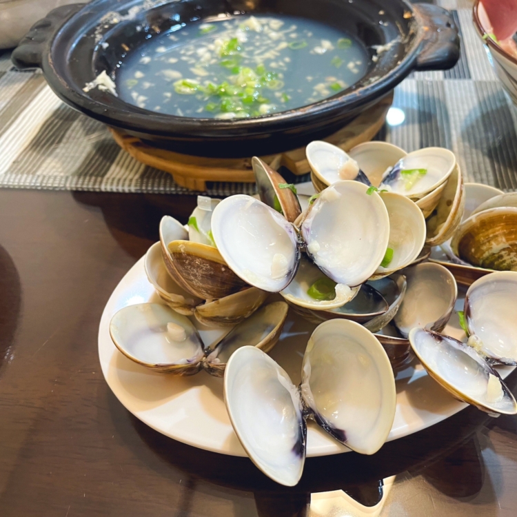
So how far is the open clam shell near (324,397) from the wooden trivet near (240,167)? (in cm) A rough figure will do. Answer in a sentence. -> In the real scene, the open clam shell near (324,397) and the wooden trivet near (240,167) are separated by 19 centimetres, point to point.
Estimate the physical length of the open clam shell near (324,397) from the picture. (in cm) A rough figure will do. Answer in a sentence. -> The longest visible dimension of the open clam shell near (324,397) is 7 centimetres.
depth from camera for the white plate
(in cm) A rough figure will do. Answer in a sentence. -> The z-distance from the camera to the white plate is 25 centimetres.
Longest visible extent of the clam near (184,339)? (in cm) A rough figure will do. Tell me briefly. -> The length of the clam near (184,339) is about 8 centimetres.
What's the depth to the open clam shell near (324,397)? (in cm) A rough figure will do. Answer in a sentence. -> The camera sees the open clam shell near (324,397) at a depth of 24 centimetres.
